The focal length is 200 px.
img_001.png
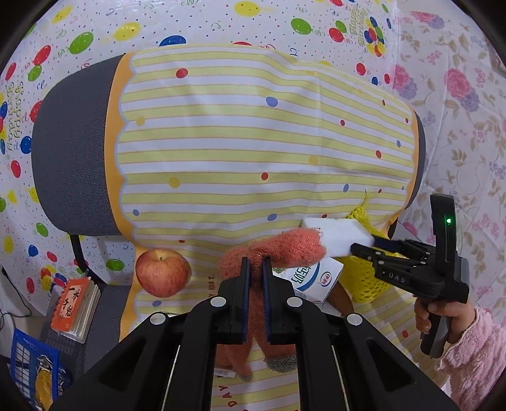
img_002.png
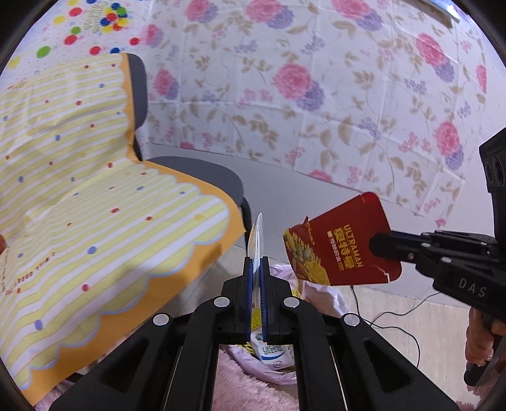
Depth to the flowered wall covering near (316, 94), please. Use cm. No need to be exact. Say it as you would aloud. Forty-three centimetres.
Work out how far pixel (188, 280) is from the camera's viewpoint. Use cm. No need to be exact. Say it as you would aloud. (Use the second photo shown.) Twenty-three centimetres.
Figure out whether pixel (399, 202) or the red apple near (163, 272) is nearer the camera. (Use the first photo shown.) The red apple near (163, 272).
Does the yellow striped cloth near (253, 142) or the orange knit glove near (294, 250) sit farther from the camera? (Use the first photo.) The yellow striped cloth.
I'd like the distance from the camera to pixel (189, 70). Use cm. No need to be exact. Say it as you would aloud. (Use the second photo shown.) Fifty-one centimetres.
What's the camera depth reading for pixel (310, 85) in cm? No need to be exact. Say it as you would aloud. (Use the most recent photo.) Forty-two centimetres.
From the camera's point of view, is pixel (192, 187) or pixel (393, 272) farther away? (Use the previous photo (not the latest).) Pixel (192, 187).
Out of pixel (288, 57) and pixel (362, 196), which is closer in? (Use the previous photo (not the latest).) Pixel (288, 57).
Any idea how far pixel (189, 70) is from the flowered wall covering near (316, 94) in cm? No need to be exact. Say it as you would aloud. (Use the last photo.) Forty-three centimetres.
